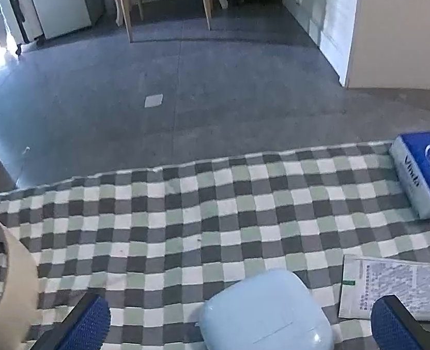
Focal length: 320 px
**how much behind the pale blue case near (266, 338) is the checked cloth near (175, 224)**
6.2 cm

**Tell me the distance from the viewpoint to the point at (424, 102).**
105.5 cm

**From where the camera sits, does the point at (128, 196) lie nearer than the point at (78, 65)?**
yes

**Does the gap between the lens and the point at (241, 250) exceed 8 cm?**
yes

**For this photo, is the point at (363, 346) or the point at (140, 50) closer to the camera?**
the point at (363, 346)

**Estimate how far from the lens the point at (238, 106) is.**
110.4 cm

